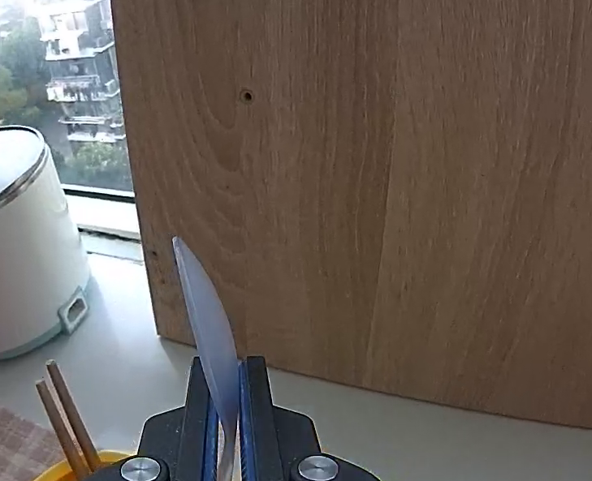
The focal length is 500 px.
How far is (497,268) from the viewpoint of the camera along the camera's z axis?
0.279 metres

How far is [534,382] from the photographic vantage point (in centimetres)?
30.9

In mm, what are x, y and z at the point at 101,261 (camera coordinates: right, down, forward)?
(-197, 22, 480)

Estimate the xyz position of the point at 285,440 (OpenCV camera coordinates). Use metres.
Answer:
(-0.001, 0.039, 0.092)

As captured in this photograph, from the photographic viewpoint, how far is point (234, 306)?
0.356m

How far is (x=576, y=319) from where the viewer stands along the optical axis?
0.276 m

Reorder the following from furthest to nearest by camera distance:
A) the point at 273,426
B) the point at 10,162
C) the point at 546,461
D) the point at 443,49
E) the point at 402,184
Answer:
the point at 10,162, the point at 546,461, the point at 402,184, the point at 443,49, the point at 273,426

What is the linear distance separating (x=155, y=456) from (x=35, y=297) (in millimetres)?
331

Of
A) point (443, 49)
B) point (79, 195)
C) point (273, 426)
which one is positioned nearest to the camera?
point (273, 426)

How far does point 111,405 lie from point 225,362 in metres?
0.287

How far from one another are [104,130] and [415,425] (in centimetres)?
40.0

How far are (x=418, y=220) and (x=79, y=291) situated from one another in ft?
0.963

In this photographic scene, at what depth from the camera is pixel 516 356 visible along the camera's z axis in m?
0.303

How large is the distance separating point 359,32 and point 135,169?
0.176 metres

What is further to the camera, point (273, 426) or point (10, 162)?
point (10, 162)

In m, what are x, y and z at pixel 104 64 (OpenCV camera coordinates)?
(-0.178, -0.169, 0.429)

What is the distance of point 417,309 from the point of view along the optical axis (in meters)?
0.311

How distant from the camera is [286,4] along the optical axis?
242 millimetres

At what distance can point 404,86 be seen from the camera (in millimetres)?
246

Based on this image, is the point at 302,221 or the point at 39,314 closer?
the point at 302,221

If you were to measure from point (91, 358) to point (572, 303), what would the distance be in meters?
0.362

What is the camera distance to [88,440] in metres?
0.167

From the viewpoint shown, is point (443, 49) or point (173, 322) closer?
point (443, 49)
